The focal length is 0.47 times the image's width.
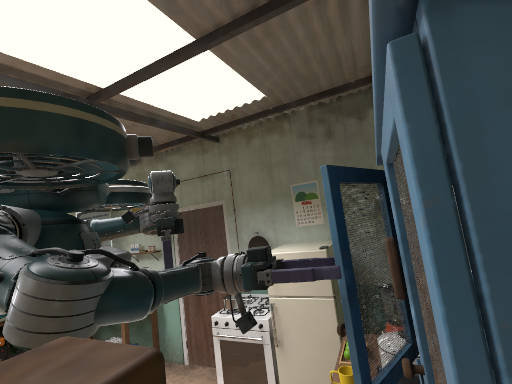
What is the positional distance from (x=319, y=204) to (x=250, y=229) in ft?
2.825

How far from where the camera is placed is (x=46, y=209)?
53.4 centimetres

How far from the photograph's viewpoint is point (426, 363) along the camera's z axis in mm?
282

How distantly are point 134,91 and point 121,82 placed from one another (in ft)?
0.734

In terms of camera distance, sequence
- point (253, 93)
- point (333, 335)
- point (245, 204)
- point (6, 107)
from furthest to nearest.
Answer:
point (245, 204) > point (253, 93) > point (333, 335) > point (6, 107)

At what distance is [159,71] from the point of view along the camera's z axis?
59.82 inches

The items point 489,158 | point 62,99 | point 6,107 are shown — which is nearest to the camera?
point 489,158

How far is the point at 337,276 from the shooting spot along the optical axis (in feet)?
1.147

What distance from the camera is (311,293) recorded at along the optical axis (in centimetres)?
200.4

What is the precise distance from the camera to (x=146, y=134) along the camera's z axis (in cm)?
283.2

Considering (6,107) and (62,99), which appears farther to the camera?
(62,99)

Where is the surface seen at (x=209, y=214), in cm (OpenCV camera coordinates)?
(-60.4, 29.2, 328.4)

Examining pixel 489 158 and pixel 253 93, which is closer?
pixel 489 158

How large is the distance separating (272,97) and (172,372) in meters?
3.452

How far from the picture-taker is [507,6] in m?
0.104

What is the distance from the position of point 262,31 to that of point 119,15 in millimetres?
709

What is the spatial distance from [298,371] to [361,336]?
6.630 feet

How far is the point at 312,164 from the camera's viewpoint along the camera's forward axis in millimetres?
2700

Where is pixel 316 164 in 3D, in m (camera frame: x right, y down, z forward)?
(0.642, -0.292, 2.682)

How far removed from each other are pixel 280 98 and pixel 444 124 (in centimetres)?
248.3

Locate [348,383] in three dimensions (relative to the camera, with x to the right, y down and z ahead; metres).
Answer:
(0.438, 0.907, 1.198)

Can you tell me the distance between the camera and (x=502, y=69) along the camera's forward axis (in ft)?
0.341

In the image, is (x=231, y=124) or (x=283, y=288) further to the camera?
(x=231, y=124)
